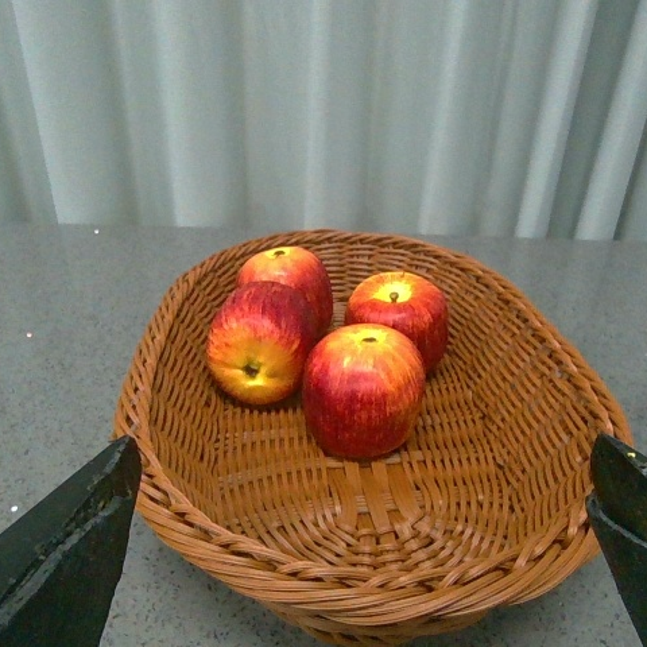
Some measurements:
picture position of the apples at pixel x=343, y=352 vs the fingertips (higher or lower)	higher
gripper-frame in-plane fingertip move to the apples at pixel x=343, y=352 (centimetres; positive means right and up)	(1.0, -8.1)
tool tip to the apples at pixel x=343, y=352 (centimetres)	18.0
